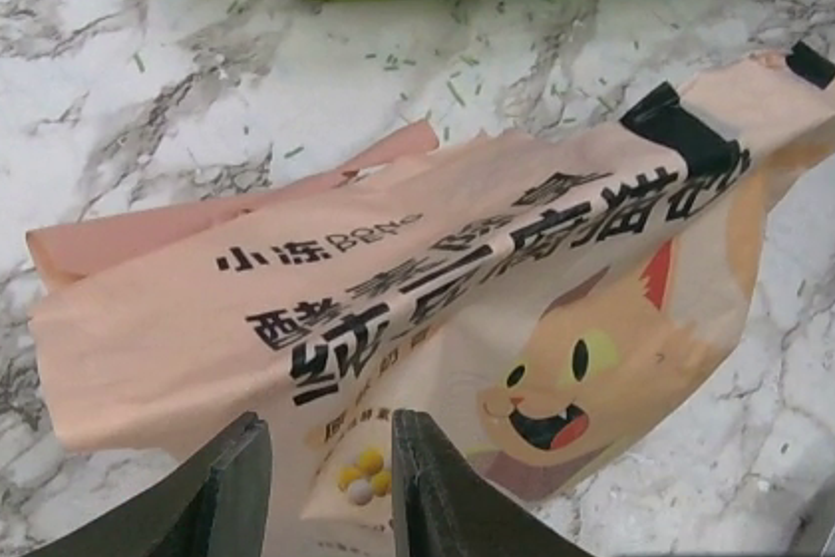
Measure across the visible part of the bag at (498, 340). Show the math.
True size ≈ 12.6 cm
Opposite edges: (446, 150), (541, 497)
Apparent size = sqrt((541 - 446)^2 + (497 - 150)^2) = 360 px
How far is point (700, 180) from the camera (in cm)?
21.7
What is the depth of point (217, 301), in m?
0.200
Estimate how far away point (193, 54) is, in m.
0.383
